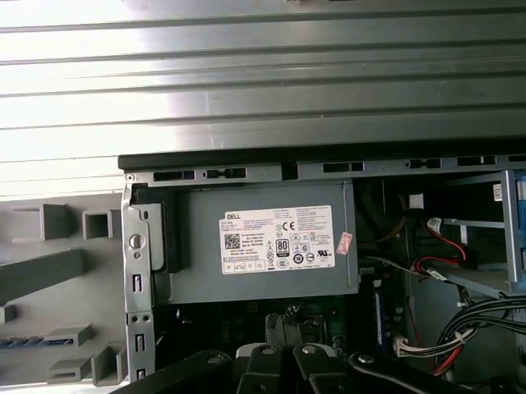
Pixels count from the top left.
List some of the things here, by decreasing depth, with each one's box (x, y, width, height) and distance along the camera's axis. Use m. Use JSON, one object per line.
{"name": "gray plastic panel", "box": [0, 194, 126, 192], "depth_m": 0.367}
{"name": "red wire", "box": [413, 256, 46, 19], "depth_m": 0.339}
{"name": "red wire", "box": [432, 346, 31, 30], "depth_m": 0.311}
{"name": "black cable bundle", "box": [435, 296, 91, 78], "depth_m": 0.309}
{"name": "gray plastic panel", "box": [158, 182, 200, 121], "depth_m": 0.220}

